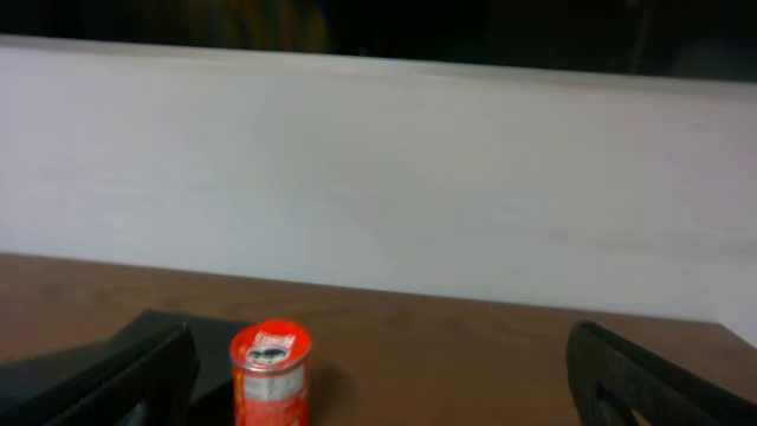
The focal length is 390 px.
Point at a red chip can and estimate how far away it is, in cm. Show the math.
Pixel: (269, 349)
Opposite edges: (233, 372), (309, 372)
Size in pixels = 309 - 233 = 76 px
Actual size: about 6.4 cm
Distance = focal length * actual size / size in pixels = 390 * 6.4 / 76 = 32.8 cm
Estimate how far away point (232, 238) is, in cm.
66.9
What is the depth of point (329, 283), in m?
0.67
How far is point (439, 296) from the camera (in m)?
0.66
